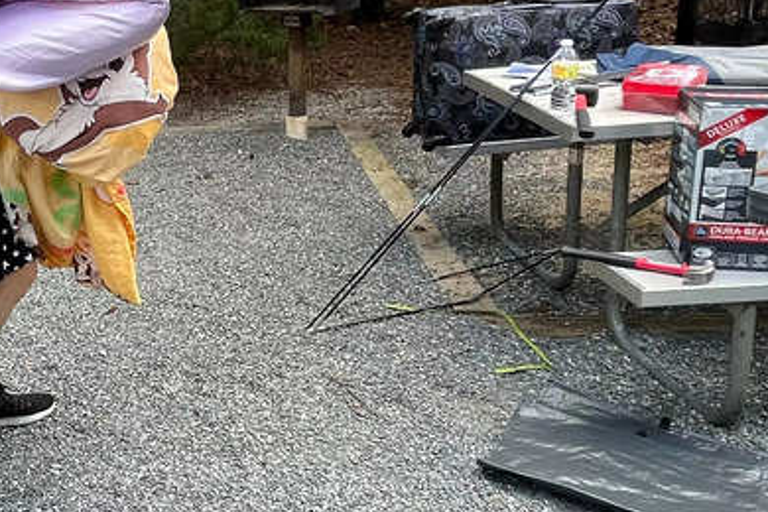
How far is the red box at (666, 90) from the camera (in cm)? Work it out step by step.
Opposite edges: (621, 82), (707, 81)
Actual span ~ 24.9 cm
Span in the image = sqrt((707 - 621)**2 + (82 - 81)**2) = 86 px
Focal length ~ 1120 px
Depth = focal length * actual span / span in the image = 1120 * 24.9 / 86 = 324.3 cm
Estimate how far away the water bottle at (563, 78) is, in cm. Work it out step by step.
Opposite edges: (564, 38), (564, 110)
Actual span ~ 22.2 cm
Span in the image = 110 - 38 = 72 px
Depth = focal length * actual span / span in the image = 1120 * 22.2 / 72 = 345.3 cm
